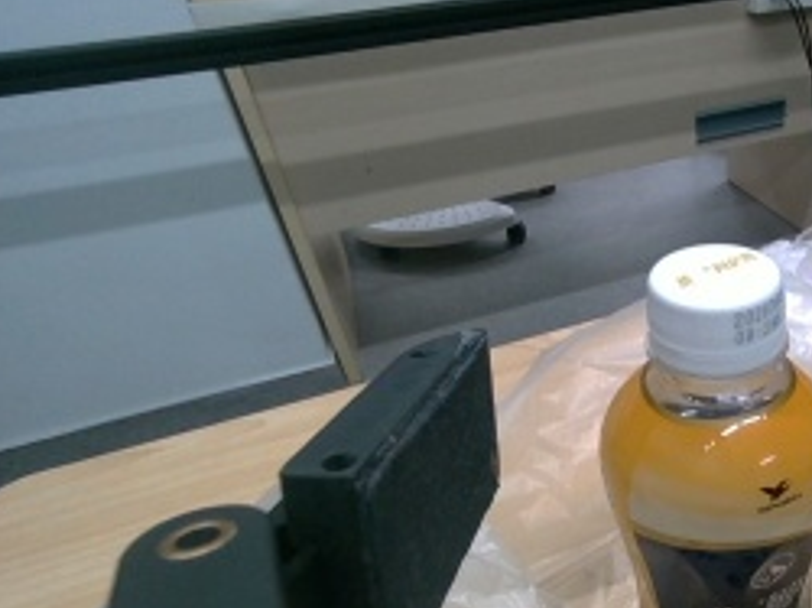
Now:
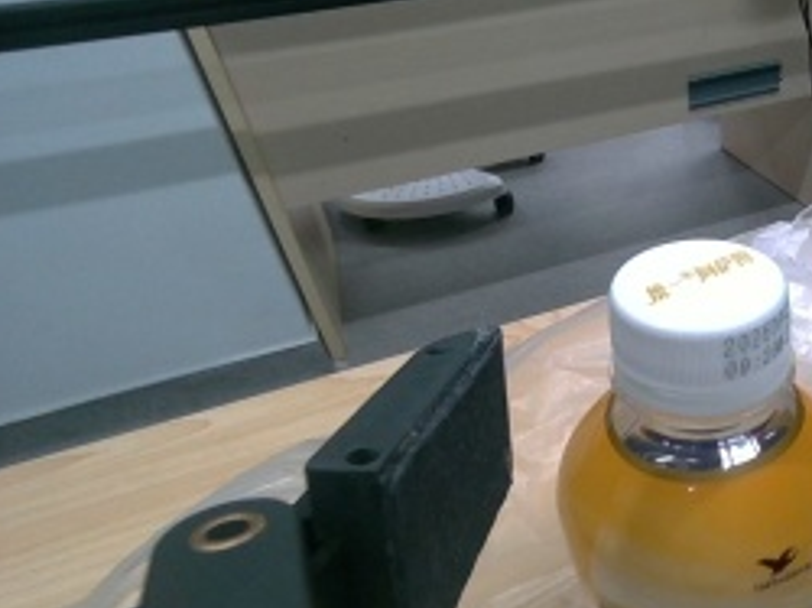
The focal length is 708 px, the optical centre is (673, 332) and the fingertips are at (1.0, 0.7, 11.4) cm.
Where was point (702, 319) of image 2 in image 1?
[718, 300]
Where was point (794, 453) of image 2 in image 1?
[789, 407]
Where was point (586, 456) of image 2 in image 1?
[625, 413]
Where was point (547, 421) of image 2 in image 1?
[577, 412]
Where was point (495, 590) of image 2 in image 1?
[531, 560]
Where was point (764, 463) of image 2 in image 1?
[766, 414]
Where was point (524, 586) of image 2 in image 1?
[555, 558]
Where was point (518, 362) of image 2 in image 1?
[551, 362]
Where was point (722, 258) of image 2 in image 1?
[733, 257]
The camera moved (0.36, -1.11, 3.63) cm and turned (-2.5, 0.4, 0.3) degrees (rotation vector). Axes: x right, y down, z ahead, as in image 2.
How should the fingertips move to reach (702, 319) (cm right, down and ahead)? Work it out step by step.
Same point in image 1: (718, 300)
Lens distortion: small
Corrected for the turn = (718, 300) rotated by (2.5, -0.4, -0.3) degrees = (713, 269)
Shift in y = 269 - 319 = -50 px
Pixels from centre = 269 - 332 = -63 px
Depth = (focal length * move down - pixels from centre * move ahead) / shift = (708 * (-1.11) - (-63) * 3.63) / (-50) = (-785.88 - (-228.69)) / (-50) = -557.19 / (-50) = 11.1 cm
Right of the camera = (x - centre x) * depth / focal length = (702 - 673) * 11.1 / 708 = 0.5 cm
Down from the camera = (y - centre y) * depth / focal length = (319 - 332) * 11.1 / 708 = -0.2 cm
From the fingertips = (right, down, depth) - fingertips = (0.5, -0.2, 11.1) - (1.0, 0.7, 11.4) = (-0.5, -0.9, -0.3) cm
Would closing now pinch that exact spot? yes
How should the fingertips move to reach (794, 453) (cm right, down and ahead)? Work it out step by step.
Same point in image 1: (789, 407)
Lens distortion: small
Corrected for the turn = (789, 407) rotated by (2.5, -0.4, -0.3) degrees = (784, 375)
Shift in y = 375 - 453 = -78 px
Pixels from centre = 375 - 332 = 43 px
Depth = (focal length * move down - pixels from centre * move ahead) / shift = (708 * (-1.11) - 43 * 3.63) / (-78) = (-785.88 - 156.09) / (-78) = -941.97 / (-78) = 12.1 cm
Right of the camera = (x - centre x) * depth / focal length = (794 - 673) * 12.1 / 708 = 2.1 cm
Down from the camera = (y - centre y) * depth / focal length = (453 - 332) * 12.1 / 708 = 2.1 cm
From the fingertips = (right, down, depth) - fingertips = (2.1, 2.1, 12.1) - (1.0, 0.7, 11.4) = (1.1, 1.4, 0.7) cm
Would closing now pinch that exact spot? maybe
